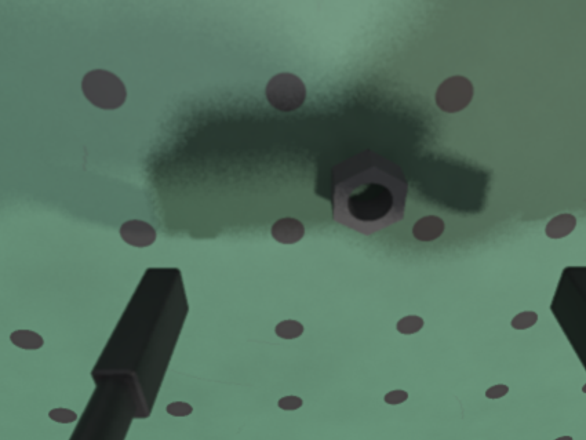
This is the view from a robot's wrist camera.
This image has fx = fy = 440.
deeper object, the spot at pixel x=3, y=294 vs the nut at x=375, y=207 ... spot at pixel x=3, y=294
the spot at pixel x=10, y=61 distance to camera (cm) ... 10.4
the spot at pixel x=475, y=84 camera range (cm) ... 10.6
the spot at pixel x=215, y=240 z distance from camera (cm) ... 13.5
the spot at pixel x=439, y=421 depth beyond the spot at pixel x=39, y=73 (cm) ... 9.0
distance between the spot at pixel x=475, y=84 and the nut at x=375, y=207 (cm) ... 4.2
